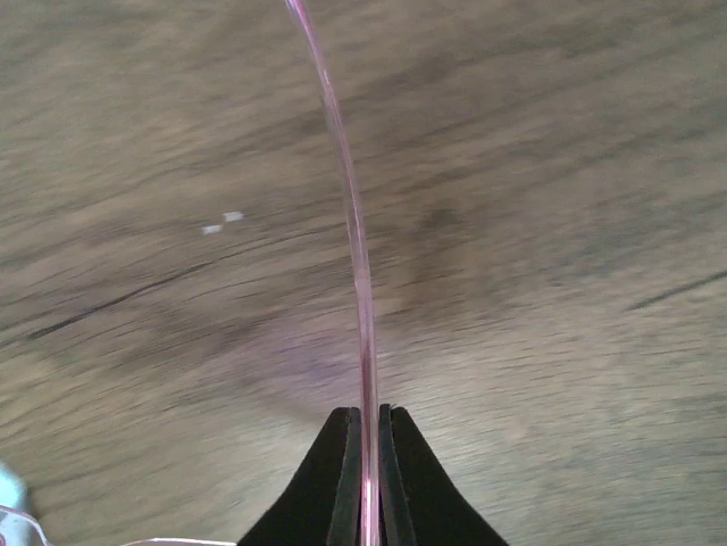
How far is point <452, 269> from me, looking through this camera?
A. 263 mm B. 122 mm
B
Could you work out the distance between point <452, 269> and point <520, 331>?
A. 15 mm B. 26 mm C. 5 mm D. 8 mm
B
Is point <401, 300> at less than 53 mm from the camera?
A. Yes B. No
B
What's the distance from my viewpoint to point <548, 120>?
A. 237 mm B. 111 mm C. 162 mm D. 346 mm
B
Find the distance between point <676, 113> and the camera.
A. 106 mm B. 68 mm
A
